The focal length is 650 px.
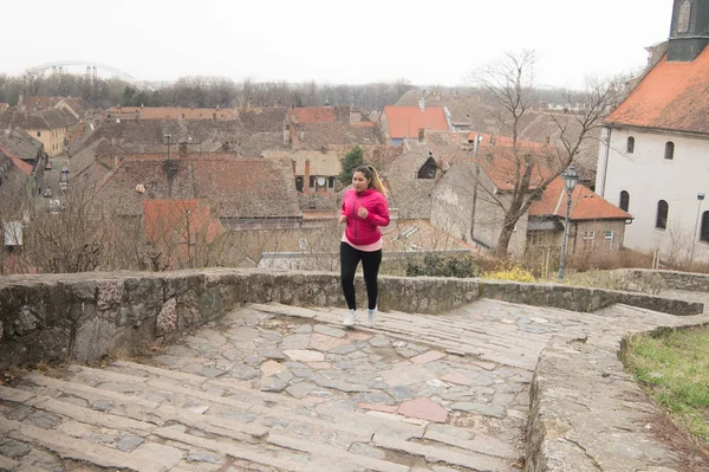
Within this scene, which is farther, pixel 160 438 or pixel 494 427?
pixel 494 427

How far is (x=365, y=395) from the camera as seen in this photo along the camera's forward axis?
5184 millimetres

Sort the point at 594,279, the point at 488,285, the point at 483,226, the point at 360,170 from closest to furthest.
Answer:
1. the point at 360,170
2. the point at 488,285
3. the point at 594,279
4. the point at 483,226

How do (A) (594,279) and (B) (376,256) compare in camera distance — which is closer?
(B) (376,256)

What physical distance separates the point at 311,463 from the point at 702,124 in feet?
113

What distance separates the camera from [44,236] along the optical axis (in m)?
9.60

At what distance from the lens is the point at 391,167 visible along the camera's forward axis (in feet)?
168

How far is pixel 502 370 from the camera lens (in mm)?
5836

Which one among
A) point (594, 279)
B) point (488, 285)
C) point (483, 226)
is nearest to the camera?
point (488, 285)

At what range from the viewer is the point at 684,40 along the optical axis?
37.5 meters

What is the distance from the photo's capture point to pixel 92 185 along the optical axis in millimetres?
15859

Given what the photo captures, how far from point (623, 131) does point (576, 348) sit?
3579 cm

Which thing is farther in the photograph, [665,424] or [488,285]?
[488,285]

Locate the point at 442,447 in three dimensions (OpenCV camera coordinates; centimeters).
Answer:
(57, 136, 417)

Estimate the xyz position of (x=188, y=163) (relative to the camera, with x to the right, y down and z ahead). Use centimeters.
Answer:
(-909, -395, 3550)

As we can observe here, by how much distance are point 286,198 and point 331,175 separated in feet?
58.8

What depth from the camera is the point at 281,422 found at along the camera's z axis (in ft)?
14.3

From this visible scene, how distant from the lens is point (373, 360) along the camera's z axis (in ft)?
19.8

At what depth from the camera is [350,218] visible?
6.88 m

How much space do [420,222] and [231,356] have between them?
1130 inches

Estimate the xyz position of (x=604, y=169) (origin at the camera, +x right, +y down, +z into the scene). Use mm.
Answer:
(15331, -4059, 39781)

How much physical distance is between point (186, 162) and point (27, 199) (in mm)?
25230

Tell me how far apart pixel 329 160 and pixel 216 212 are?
113 feet
